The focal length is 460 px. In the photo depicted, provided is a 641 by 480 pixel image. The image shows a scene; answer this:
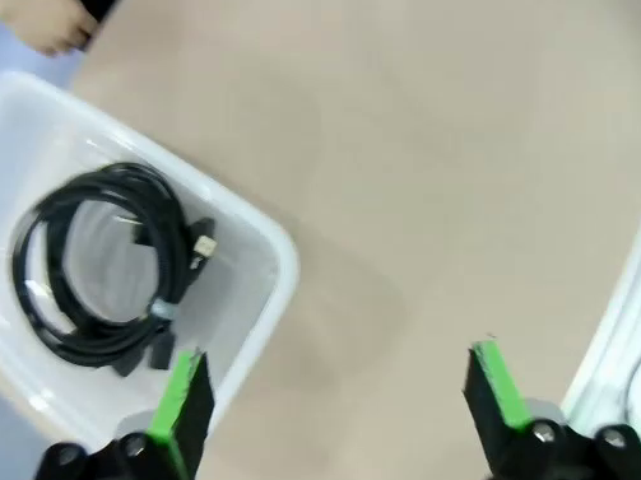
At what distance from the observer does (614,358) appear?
50.3 cm

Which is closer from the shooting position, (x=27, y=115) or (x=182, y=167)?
(x=182, y=167)

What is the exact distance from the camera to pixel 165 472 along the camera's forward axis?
86 mm

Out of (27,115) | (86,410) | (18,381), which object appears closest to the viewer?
(18,381)

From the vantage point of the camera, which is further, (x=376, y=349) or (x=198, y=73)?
(x=198, y=73)

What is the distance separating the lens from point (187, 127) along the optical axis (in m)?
0.420

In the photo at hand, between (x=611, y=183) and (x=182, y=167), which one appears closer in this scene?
(x=182, y=167)

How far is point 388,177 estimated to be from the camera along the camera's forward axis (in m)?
0.400

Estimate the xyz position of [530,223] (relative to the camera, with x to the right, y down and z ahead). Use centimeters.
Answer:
(18.8, -1.5, 38.5)

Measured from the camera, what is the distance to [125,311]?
0.406 meters

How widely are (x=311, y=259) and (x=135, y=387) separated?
0.206 m

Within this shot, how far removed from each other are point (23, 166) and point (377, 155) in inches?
13.86

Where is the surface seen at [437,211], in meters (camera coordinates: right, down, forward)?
(0.102, -0.025, 0.394)

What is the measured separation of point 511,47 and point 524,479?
423 mm

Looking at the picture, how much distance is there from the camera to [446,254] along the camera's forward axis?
0.390 meters

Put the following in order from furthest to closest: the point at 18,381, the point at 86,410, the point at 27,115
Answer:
the point at 86,410 > the point at 27,115 > the point at 18,381

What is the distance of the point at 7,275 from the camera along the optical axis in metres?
0.407

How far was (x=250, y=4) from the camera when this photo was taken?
1.389 feet

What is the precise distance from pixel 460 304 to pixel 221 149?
25.7 centimetres

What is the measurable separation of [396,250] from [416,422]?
15.4cm

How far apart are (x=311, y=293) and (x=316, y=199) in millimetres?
82

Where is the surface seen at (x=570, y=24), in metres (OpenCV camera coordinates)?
(0.256, -0.225, 0.393)

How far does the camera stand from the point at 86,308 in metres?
0.375
